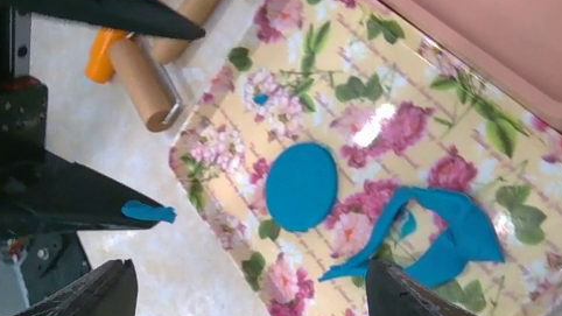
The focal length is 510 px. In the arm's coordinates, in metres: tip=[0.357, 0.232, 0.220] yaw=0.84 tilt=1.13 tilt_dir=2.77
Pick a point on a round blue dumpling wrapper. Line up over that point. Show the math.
Round blue dumpling wrapper: at (300, 185)
Spot straight below the gripper: (444, 270)
Offset right in the image ≈ -0.104 m
Offset up in the image ≈ 0.062 m
Image right, in the arm's axes = (cos(yaw), sin(yaw)) = (cos(0.84), sin(0.84)) = (0.667, 0.745)
Image up, in the arm's axes = (-sin(yaw), cos(yaw)) = (-0.745, 0.667)
Move = offset right × image right + offset up × image up = -0.104 × (0.667, 0.745) + 0.062 × (-0.745, 0.667) = (-0.116, -0.036) m
Goal = tip + move = (0.357, 0.232) + (-0.116, -0.036) = (0.241, 0.196) m
Distance to move = √((-0.116)² + (-0.036)²) = 0.121 m
Lined up before moving (within 0.02 m)? 0.121 ≥ 0.02, so no
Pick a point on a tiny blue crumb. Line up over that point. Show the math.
Tiny blue crumb: at (135, 209)
Spot straight below the gripper: (444, 270)
Offset right in the image ≈ -0.105 m
Offset up in the image ≈ 0.030 m
Image right, in the arm's axes = (cos(yaw), sin(yaw)) = (cos(0.84), sin(0.84)) = (0.667, 0.745)
Image up, in the arm's axes = (-sin(yaw), cos(yaw)) = (-0.745, 0.667)
Move = offset right × image right + offset up × image up = -0.105 × (0.667, 0.745) + 0.030 × (-0.745, 0.667) = (-0.092, -0.058) m
Goal = tip + move = (0.357, 0.232) + (-0.092, -0.058) = (0.265, 0.174) m
Distance to move = √((-0.092)² + (-0.058)²) = 0.109 m
Lined up before moving (within 0.02 m)? 0.109 ≥ 0.02, so no
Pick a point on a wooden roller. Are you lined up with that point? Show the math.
Wooden roller: at (153, 98)
Spot straight below the gripper: (444, 270)
Offset right in the image ≈ -0.253 m
Offset up in the image ≈ 0.157 m
Image right, in the arm's axes = (cos(yaw), sin(yaw)) = (cos(0.84), sin(0.84)) = (0.667, 0.745)
Image up, in the arm's axes = (-sin(yaw), cos(yaw)) = (-0.745, 0.667)
Move = offset right × image right + offset up × image up = -0.253 × (0.667, 0.745) + 0.157 × (-0.745, 0.667) = (-0.286, -0.084) m
Goal = tip + move = (0.357, 0.232) + (-0.286, -0.084) = (0.071, 0.148) m
Distance to move = √((-0.286)² + (-0.084)²) = 0.298 m
Lined up (within 0.02 m)? 0.298 ≥ 0.02, so no
